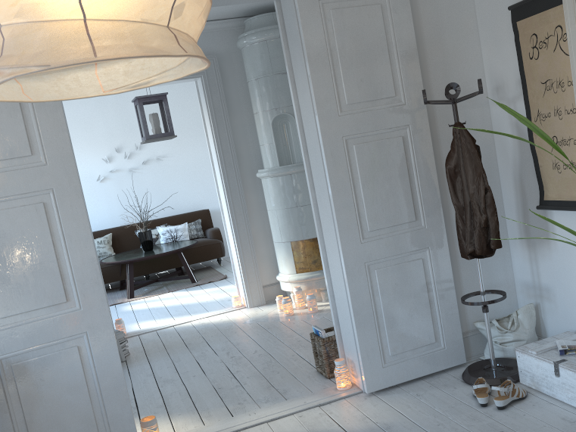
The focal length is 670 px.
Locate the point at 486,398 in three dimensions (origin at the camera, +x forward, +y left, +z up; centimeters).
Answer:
(335, -101, -93)

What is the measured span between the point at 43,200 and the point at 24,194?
0.09 metres

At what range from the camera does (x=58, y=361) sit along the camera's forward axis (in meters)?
3.30

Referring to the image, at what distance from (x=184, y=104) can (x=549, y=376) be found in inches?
321

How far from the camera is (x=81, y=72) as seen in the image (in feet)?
3.55

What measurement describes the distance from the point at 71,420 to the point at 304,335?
237cm

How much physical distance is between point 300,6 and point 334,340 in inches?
79.6

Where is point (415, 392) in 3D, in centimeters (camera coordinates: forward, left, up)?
(374, -72, -100)

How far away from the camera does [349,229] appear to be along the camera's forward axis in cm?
374

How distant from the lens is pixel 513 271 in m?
4.16

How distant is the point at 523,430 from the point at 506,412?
22cm

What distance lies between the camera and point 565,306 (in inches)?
147

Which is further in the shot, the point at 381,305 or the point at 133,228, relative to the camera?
the point at 133,228

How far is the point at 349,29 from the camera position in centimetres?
370

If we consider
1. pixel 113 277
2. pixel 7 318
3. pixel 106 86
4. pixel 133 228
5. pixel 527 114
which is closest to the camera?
pixel 106 86

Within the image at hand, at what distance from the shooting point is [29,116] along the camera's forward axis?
10.7 ft

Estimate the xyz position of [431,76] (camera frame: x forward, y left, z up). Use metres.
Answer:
(3.94, -0.84, 0.82)

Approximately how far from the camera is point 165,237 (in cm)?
992

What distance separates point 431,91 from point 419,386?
5.67 feet

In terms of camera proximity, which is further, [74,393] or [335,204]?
[335,204]

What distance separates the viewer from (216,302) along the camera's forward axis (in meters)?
7.38

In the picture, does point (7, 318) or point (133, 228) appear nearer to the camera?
point (7, 318)

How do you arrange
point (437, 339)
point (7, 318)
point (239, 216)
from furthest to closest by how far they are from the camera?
point (239, 216), point (437, 339), point (7, 318)
